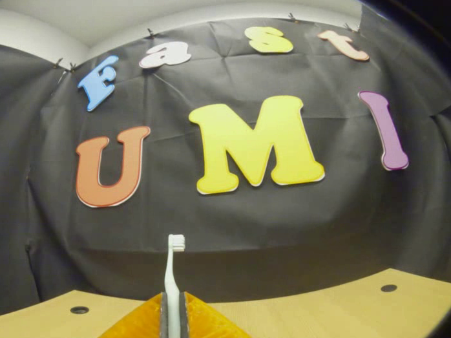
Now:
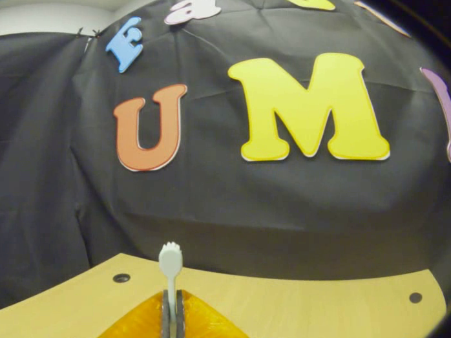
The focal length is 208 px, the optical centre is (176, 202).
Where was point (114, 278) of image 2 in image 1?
[71, 310]
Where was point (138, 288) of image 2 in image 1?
[101, 317]
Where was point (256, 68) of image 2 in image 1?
[212, 113]
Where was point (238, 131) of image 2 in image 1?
[194, 168]
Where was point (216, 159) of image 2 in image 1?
[174, 194]
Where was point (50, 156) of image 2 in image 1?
[9, 183]
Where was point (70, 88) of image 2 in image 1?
[37, 120]
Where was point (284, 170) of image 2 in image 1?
[235, 199]
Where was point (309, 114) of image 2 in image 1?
[254, 150]
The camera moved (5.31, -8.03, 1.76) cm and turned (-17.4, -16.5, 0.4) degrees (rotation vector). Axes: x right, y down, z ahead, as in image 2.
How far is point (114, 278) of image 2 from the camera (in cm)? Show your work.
In image 1: (71, 310)
Lens distortion: too large to triangulate
Depth by eye ≈ 60.1 cm
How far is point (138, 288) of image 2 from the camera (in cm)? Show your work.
In image 1: (101, 317)
Lens distortion: too large to triangulate
Depth by eye ≈ 54.2 cm
